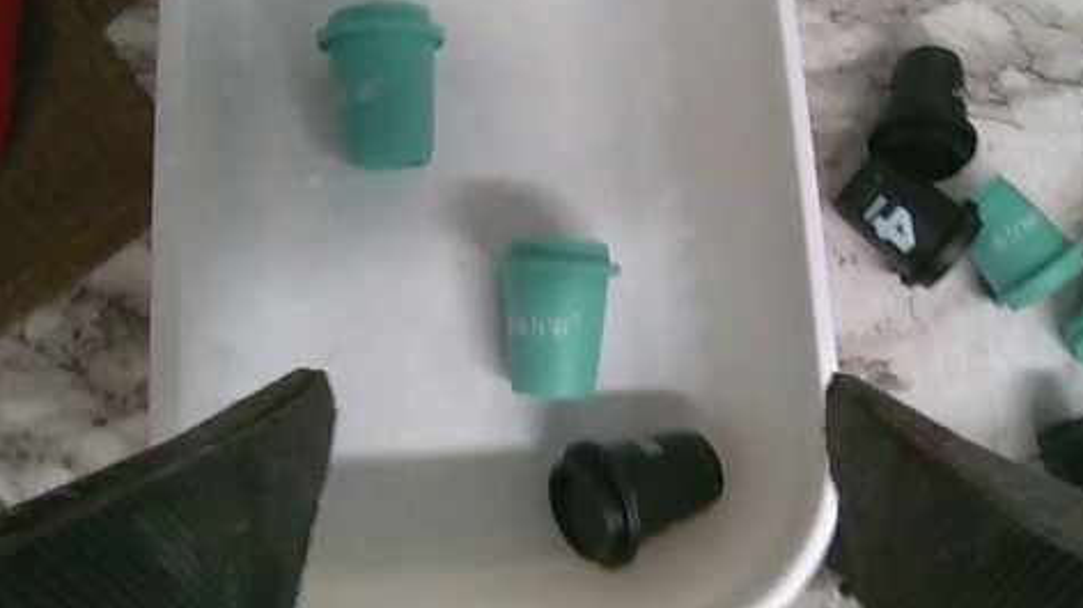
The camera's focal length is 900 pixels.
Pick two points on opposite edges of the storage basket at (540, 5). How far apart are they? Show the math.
Physical size: about 16.1 cm
Edge pixels: (154, 219), (820, 219)
Apparent size = 820 - 154 = 666 px
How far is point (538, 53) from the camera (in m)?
0.291
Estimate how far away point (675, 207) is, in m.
0.293
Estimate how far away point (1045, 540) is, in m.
0.080
